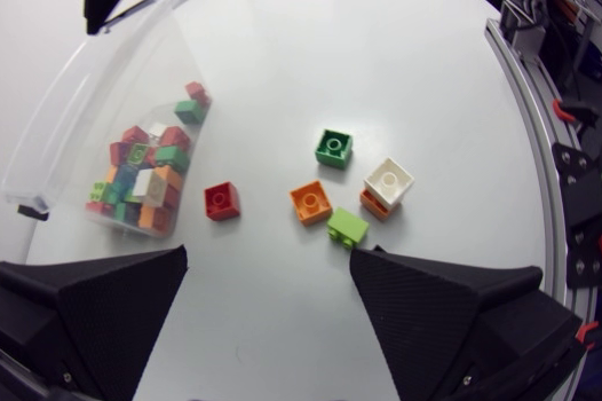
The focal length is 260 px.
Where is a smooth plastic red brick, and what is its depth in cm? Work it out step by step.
Position in the image: (221, 195)
Endpoints: (217, 185), (225, 218)
Size in pixels = sqrt((225 - 217)^2 + (218 - 185)^2) = 34 px
Physical size ≈ 3.7 cm
Depth = focal length * physical size / size in pixels = 260 * 3.7 / 34 = 28.3 cm
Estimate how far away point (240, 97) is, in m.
0.359
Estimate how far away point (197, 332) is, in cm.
23.2
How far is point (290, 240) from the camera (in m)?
0.249
